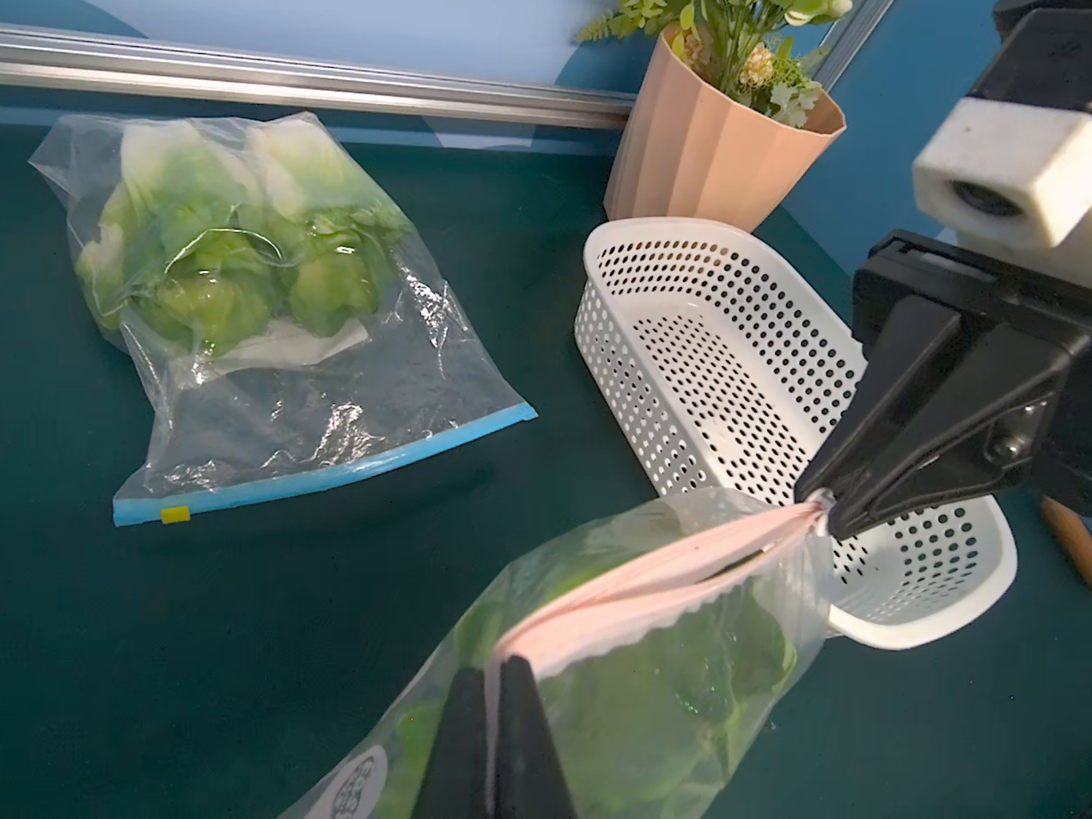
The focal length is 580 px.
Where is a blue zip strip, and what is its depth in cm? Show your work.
Location: (139, 509)
Opposite edges: (114, 519), (507, 426)
Size in pixels = √((507 - 114)² + (519 - 426)²) = 404 px
True size ≈ 22.5 cm
Distance = focal length × true size / size in pixels = 580 × 22.5 / 404 = 32.3 cm
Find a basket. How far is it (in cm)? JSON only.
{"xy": [723, 358], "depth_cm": 55.3}
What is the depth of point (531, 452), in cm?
42.6
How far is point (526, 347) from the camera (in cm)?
48.9
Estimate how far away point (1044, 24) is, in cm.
14.3
